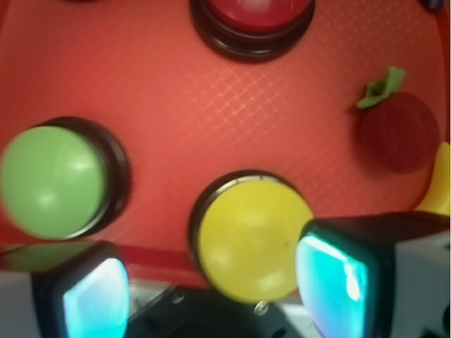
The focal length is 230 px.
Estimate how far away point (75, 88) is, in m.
0.168
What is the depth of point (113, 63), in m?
0.168
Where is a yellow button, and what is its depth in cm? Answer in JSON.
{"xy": [251, 225], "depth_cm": 13.3}
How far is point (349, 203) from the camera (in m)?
0.174
